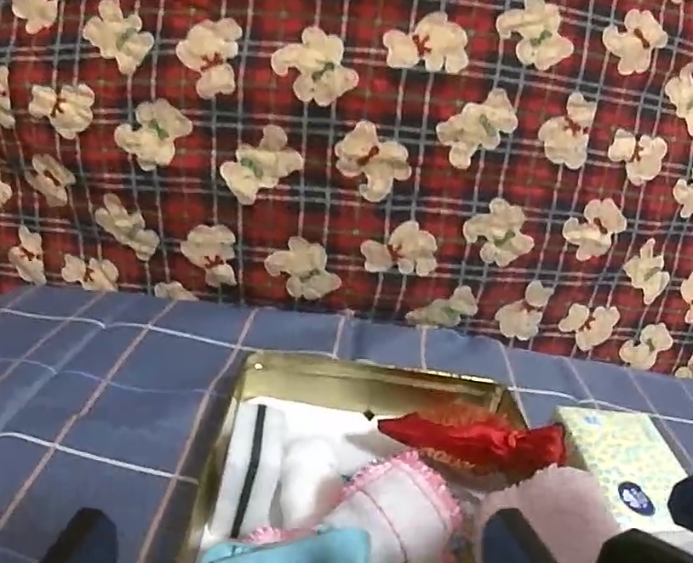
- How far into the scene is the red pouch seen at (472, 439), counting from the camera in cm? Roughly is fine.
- 28 centimeters
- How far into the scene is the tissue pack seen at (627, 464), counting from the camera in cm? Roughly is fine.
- 28 centimeters
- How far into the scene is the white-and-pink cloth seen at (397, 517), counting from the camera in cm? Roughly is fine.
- 20 centimeters
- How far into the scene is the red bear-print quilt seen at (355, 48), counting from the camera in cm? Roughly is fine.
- 43 centimeters
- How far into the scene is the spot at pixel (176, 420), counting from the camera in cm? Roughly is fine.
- 34 centimeters
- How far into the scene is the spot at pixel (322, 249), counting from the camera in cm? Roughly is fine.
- 51 centimeters
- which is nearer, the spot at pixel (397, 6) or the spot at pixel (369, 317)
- The spot at pixel (397, 6)
